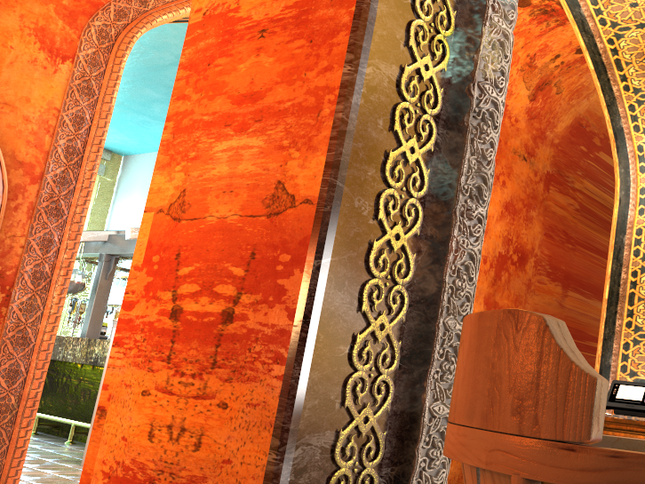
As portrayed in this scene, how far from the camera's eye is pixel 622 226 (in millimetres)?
6472

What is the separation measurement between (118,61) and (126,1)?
456 millimetres

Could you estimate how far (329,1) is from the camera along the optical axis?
2.97 m

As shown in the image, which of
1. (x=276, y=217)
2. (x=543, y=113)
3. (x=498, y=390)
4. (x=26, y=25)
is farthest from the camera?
(x=543, y=113)

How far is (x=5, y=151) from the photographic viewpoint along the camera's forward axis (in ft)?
17.4

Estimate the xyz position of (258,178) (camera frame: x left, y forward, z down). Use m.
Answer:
(0.22, 2.99, -0.23)

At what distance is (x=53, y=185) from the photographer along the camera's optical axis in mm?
5463

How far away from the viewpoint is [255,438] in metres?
2.64

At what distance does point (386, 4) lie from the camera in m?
2.88

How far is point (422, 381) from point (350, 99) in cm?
112

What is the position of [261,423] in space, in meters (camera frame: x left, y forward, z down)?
(0.18, 2.64, 0.60)

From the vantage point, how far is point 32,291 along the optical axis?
211 inches

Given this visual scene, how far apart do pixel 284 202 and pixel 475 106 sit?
0.90 m

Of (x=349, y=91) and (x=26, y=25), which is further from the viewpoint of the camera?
(x=26, y=25)

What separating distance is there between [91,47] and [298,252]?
3.50m

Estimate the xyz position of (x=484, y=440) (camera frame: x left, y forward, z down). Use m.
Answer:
(-0.21, 0.98, 0.26)

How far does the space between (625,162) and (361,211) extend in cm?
456

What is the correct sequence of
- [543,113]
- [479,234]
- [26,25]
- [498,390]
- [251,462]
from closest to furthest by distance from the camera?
[498,390] < [251,462] < [479,234] < [26,25] < [543,113]

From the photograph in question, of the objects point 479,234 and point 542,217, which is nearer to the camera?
point 479,234

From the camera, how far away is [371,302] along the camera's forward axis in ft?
9.23

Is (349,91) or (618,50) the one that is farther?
(618,50)

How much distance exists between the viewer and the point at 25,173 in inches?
212

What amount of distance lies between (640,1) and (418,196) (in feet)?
12.0
